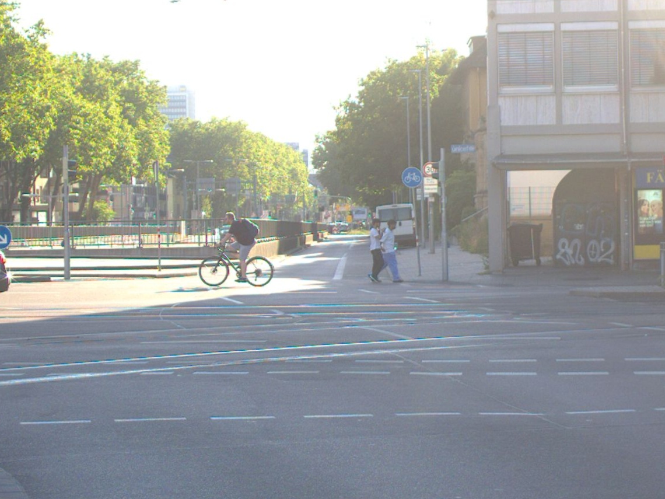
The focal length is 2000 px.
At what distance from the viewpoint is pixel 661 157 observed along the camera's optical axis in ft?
174

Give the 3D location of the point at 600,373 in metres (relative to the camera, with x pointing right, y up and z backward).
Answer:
(2.56, -1.18, -19.03)

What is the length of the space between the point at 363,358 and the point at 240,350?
2.36 meters

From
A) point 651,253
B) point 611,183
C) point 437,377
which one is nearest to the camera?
point 437,377

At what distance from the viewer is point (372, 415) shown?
15221mm

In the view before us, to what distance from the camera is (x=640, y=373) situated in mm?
19019

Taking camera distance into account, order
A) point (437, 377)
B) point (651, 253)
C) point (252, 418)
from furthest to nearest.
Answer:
point (651, 253), point (437, 377), point (252, 418)

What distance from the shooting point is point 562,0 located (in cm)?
5511

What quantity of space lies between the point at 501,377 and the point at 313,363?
8.24 feet

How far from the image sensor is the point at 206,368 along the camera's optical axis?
66.2 feet

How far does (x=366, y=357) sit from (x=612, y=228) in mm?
37719

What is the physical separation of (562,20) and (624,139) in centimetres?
368

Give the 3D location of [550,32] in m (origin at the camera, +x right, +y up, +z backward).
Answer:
(6.00, 5.93, -55.04)

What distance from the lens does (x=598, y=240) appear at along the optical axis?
5832cm

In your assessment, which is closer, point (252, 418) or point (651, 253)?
point (252, 418)

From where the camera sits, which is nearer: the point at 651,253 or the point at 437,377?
the point at 437,377

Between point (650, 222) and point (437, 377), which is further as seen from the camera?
point (650, 222)

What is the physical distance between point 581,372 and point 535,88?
1432 inches

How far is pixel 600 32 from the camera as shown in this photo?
180 feet

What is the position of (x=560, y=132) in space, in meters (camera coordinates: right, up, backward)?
(6.30, 3.21, -55.17)

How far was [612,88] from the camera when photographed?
5499 centimetres

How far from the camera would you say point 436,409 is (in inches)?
620

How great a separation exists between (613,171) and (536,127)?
5.16 meters
